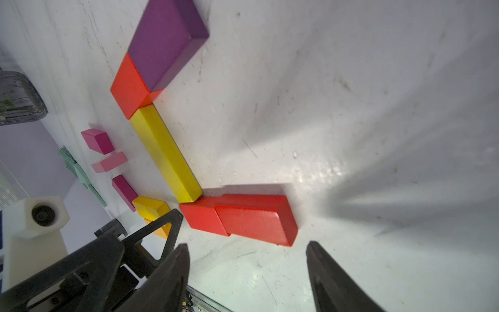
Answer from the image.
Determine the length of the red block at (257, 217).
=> Roughly 6.3 centimetres
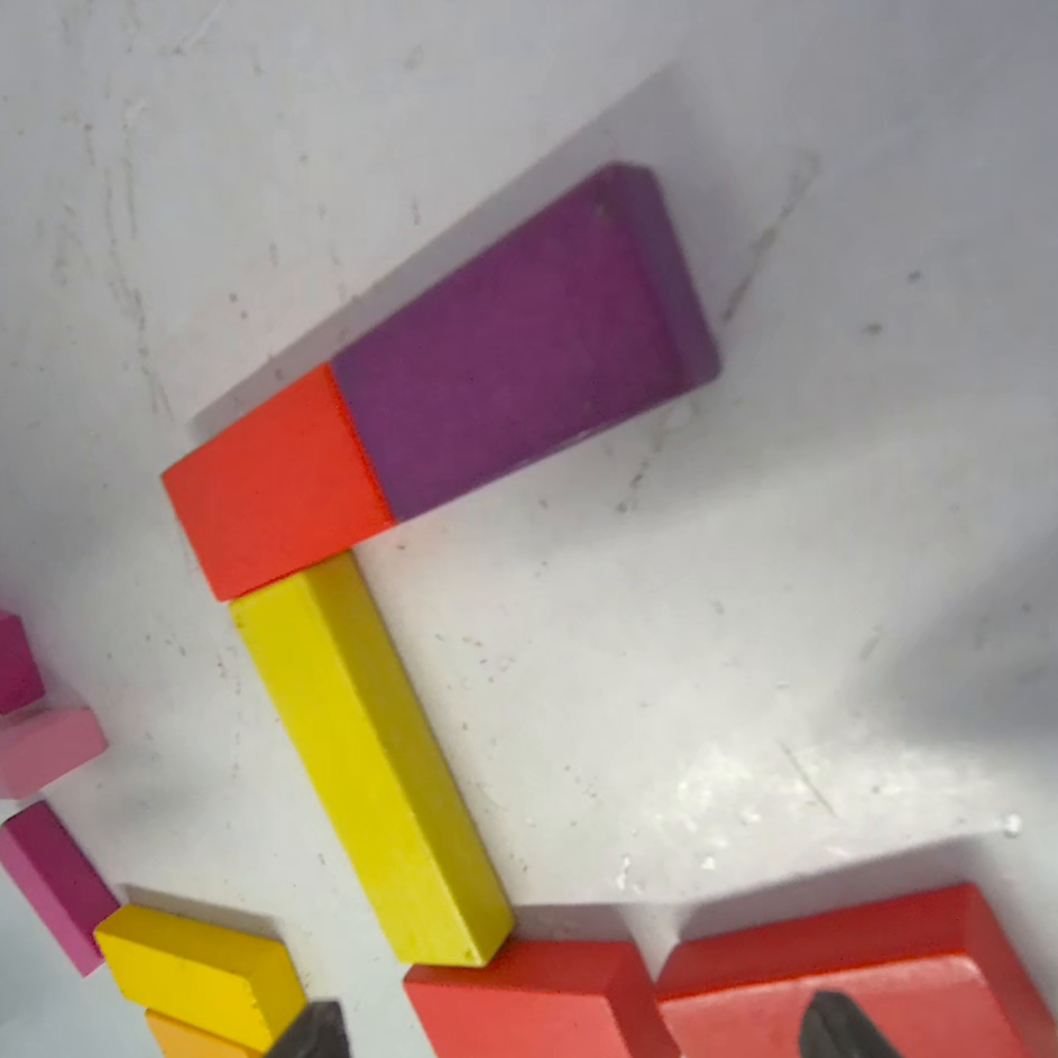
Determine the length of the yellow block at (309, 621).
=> Roughly 8.8 centimetres
